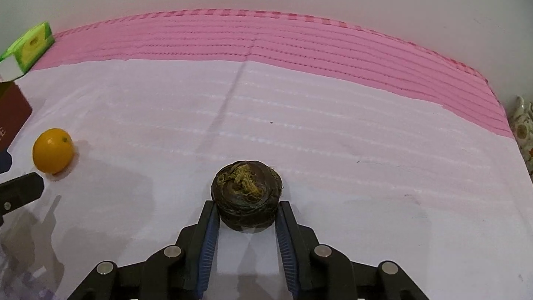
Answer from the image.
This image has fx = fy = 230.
> Dragging the mouse pointer from the orange fruit @ (53, 150) to the dark wrinkled fruit @ (247, 188) in this image, which way would it move, left or right?
right
> If the dark wrinkled fruit @ (247, 188) slid into the orange fruit @ (53, 150), which way would the orange fruit @ (53, 150) get knocked from the camera's view, right or left?
left
